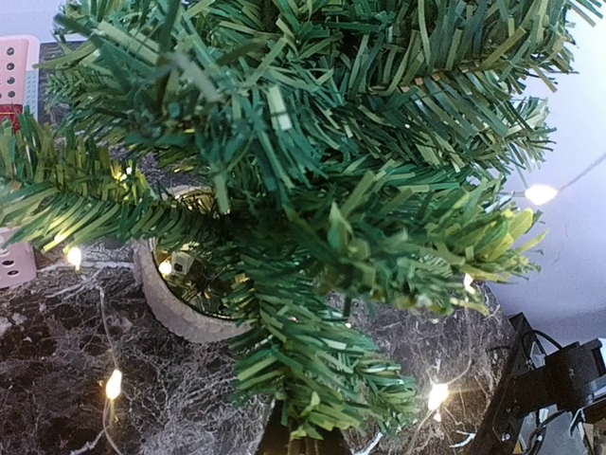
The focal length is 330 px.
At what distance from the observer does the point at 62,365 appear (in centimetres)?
16.1

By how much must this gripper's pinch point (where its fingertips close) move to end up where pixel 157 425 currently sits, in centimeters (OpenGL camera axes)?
(-9.2, -7.4, -8.1)

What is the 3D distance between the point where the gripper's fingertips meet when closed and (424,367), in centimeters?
28.5

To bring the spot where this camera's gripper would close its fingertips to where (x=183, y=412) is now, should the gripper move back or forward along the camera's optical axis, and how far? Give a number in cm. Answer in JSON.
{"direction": "forward", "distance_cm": 9.4}

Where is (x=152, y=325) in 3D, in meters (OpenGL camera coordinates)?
(-0.102, -0.069, -0.211)

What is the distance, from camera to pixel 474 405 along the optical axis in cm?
32.3

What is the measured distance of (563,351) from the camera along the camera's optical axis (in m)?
0.30

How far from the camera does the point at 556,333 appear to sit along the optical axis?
19.47 inches

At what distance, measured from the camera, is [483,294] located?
47.6cm

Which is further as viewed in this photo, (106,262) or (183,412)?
(106,262)

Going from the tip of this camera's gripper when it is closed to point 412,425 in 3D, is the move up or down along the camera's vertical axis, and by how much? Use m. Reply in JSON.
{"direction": "down", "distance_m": 0.140}

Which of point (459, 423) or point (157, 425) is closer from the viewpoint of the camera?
point (157, 425)

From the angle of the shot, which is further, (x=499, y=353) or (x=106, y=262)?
(x=499, y=353)

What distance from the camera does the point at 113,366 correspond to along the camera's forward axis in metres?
0.18

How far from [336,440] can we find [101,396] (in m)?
0.18

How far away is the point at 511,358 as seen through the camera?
0.42 meters

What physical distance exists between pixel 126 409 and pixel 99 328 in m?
0.06

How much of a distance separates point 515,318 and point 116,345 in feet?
2.15

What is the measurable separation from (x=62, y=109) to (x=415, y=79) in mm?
337

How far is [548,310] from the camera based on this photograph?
0.49 meters

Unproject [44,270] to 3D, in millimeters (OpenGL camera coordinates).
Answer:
(-182, -30, -186)

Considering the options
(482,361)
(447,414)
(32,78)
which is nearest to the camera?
(32,78)

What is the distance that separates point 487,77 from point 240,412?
237mm

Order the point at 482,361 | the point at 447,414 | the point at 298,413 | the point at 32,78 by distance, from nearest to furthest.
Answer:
the point at 298,413, the point at 32,78, the point at 447,414, the point at 482,361

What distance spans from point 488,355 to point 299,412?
44.5cm

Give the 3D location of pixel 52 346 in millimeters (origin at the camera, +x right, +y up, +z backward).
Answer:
(-160, -78, -163)

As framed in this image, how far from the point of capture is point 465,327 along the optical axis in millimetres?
398
